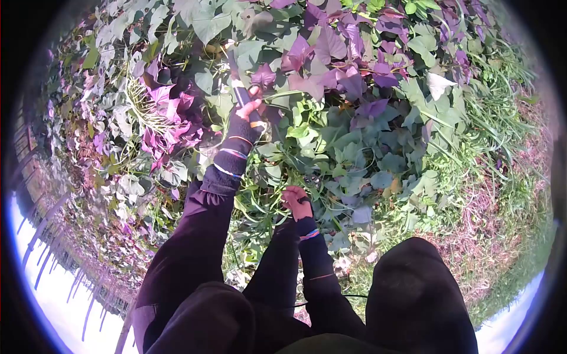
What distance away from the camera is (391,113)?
494 millimetres

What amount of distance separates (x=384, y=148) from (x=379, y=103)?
0.274 meters

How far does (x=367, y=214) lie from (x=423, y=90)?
1.748 feet

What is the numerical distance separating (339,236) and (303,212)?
0.539m

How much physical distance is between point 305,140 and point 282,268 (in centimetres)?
41.8

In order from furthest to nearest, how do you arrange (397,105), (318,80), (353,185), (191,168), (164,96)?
(353,185)
(191,168)
(397,105)
(164,96)
(318,80)

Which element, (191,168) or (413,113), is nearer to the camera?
(413,113)

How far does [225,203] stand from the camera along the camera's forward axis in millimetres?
350

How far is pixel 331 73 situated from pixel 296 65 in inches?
3.78

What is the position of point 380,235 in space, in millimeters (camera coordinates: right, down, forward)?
(503, 295, 867)

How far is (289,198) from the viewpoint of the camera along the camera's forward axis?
46.7cm

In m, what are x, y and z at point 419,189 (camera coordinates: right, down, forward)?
(0.588, 0.039, 0.658)

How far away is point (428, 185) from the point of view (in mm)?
639

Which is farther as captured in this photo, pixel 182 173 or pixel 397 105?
pixel 182 173

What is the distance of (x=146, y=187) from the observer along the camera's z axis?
2.045 ft

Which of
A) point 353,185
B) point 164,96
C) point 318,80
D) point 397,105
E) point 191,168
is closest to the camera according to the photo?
point 318,80

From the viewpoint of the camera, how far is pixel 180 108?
43.1cm

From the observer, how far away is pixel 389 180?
0.612 m

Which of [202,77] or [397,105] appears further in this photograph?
[397,105]

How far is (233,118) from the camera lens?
0.361 meters

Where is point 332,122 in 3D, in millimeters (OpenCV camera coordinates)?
(129, -173, 502)

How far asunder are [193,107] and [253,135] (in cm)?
28.9

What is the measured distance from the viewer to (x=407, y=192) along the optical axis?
25.67 inches
